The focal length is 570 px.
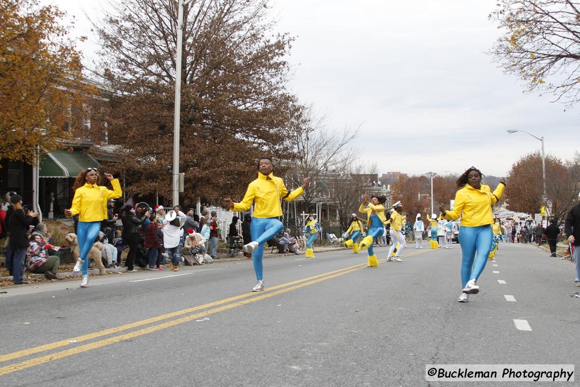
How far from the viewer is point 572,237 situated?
410 inches

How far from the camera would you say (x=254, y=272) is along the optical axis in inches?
534

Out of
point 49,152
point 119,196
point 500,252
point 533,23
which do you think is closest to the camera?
point 119,196

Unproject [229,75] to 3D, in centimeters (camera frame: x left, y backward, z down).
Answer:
(242, -2289, -475)

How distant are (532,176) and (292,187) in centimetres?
3680

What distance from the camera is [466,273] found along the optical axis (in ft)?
27.7

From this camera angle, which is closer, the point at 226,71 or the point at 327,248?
the point at 226,71

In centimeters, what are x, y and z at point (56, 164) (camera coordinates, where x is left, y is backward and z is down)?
(935, -2272, -116)

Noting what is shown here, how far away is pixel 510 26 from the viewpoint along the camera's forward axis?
16.2 metres

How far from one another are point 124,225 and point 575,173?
43913 millimetres

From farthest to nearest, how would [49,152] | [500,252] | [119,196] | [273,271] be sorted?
[500,252] > [49,152] > [273,271] > [119,196]

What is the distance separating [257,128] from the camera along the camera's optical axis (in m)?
24.2

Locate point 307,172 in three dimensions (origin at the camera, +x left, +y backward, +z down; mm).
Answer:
(-1116, -36969, -1361)

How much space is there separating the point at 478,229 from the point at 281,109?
17.0 m

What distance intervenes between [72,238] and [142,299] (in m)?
6.26

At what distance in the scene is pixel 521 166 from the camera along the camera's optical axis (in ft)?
228

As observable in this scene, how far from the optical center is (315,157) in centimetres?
3744

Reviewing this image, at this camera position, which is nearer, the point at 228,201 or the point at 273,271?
the point at 228,201

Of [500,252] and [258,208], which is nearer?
[258,208]

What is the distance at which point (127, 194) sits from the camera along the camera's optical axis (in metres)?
27.4

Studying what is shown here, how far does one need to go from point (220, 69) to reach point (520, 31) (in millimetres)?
12123

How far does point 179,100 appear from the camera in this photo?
20312 mm

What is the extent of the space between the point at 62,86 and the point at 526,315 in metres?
14.9
